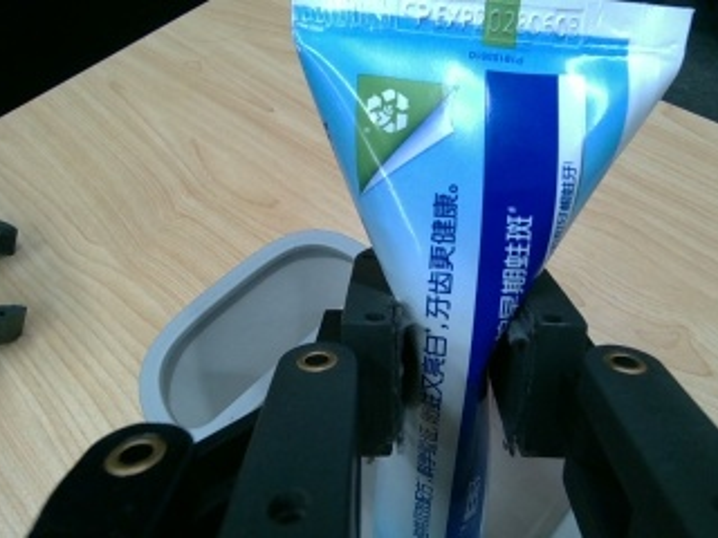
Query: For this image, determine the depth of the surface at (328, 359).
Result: 7.3 centimeters
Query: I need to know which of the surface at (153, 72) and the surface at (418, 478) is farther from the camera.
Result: The surface at (153, 72)
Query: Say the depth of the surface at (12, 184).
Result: 36.4 centimeters
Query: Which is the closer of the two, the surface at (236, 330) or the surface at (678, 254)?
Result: The surface at (236, 330)
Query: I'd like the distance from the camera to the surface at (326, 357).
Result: 7.3 centimeters
